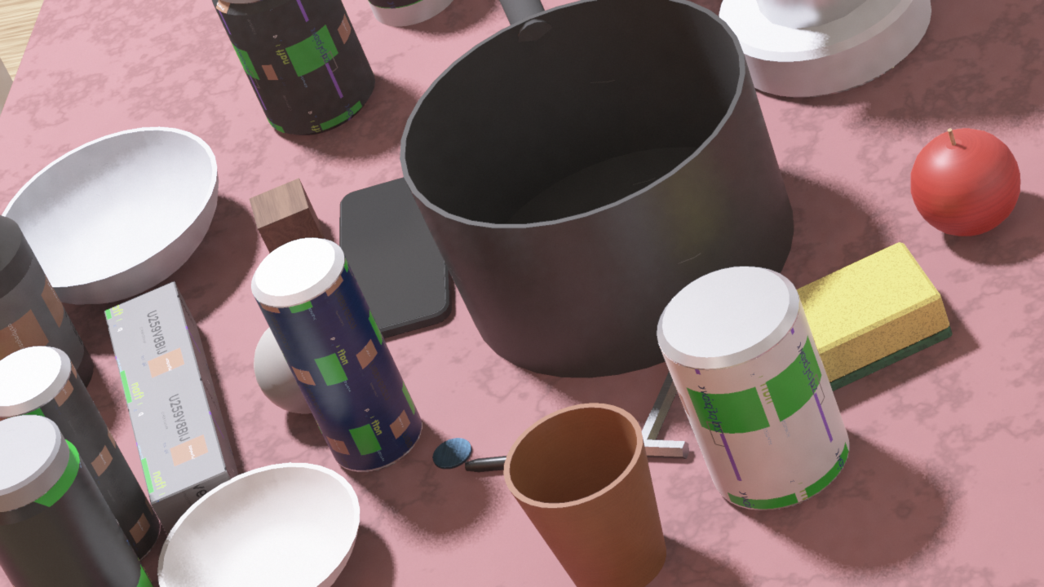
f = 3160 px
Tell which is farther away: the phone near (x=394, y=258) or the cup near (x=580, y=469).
The phone.
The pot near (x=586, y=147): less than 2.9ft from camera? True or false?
False.
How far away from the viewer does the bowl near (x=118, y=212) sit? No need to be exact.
Roughly 7ft.
